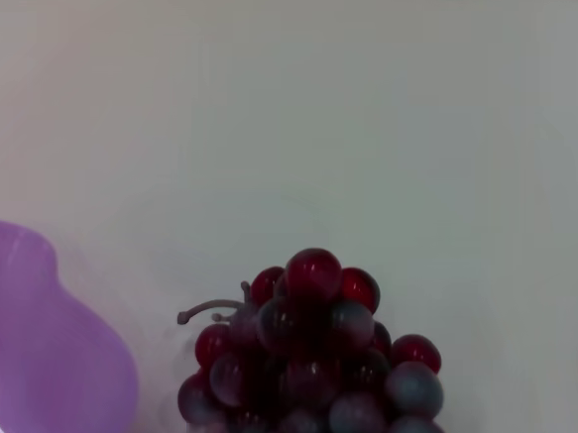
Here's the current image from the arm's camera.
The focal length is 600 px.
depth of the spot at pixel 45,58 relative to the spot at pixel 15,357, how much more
Around 6.3in

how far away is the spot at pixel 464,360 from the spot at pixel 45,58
Around 12.9in

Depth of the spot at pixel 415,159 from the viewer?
Around 13.1in

